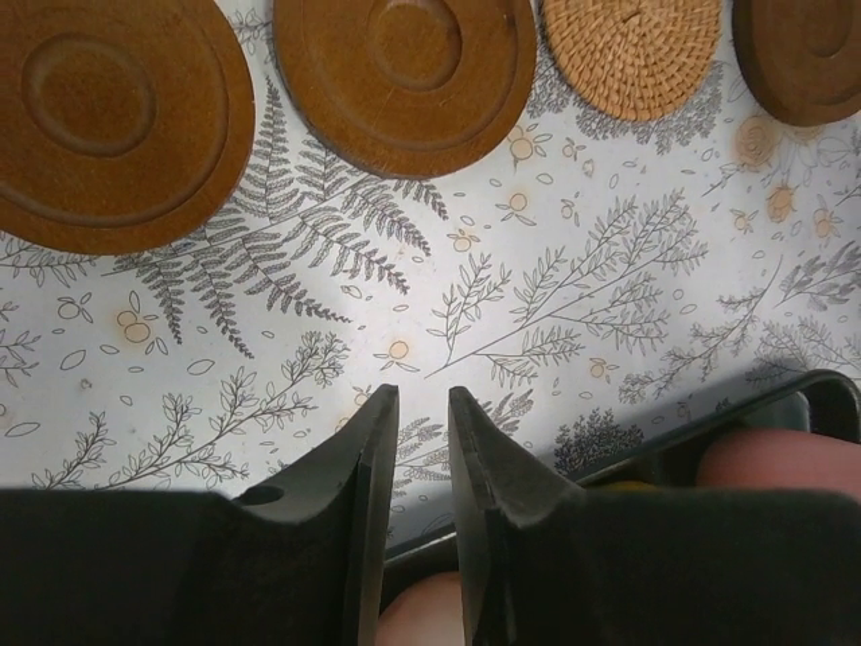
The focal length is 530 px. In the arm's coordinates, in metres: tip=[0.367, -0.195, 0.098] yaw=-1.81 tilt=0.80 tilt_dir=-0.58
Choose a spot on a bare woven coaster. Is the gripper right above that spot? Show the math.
Bare woven coaster: pixel (635, 57)
Going straight down, the gripper lands at: (358, 348)
Gap right in the picture ≈ 0.131 m
Gap up in the picture ≈ 0.135 m
Picture right, in the arm's axes = (cos(yaw), sin(yaw)) = (cos(-1.81), sin(-1.81)) = (-0.237, -0.972)
Picture up, in the arm's axes = (-sin(yaw), cos(yaw)) = (0.972, -0.237)
Move = gap right × picture right + gap up × picture up = 0.131 × (-0.237, -0.972) + 0.135 × (0.972, -0.237) = (0.100, -0.159) m
New position = tip + move = (0.367, -0.195) + (0.100, -0.159) = (0.467, -0.354) m
Distance to move = √(0.100² + (-0.159)²) = 0.188 m
Lined up (within 0.02 m)? 0.188 ≥ 0.02, so no
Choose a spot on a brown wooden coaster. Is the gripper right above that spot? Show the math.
Brown wooden coaster: pixel (797, 47)
Going straight down, the gripper lands at: (358, 348)
Gap right in the picture ≈ 0.227 m
Gap up in the picture ≈ 0.150 m
Picture right, in the arm's axes = (cos(yaw), sin(yaw)) = (cos(-1.81), sin(-1.81)) = (-0.237, -0.972)
Picture up, in the arm's axes = (-sin(yaw), cos(yaw)) = (0.972, -0.237)
Move = gap right × picture right + gap up × picture up = 0.227 × (-0.237, -0.972) + 0.150 × (0.972, -0.237) = (0.092, -0.256) m
New position = tip + move = (0.367, -0.195) + (0.092, -0.256) = (0.459, -0.451) m
Distance to move = √(0.092² + (-0.256)²) = 0.272 m
Lined up (within 0.02 m)? 0.272 ≥ 0.02, so no
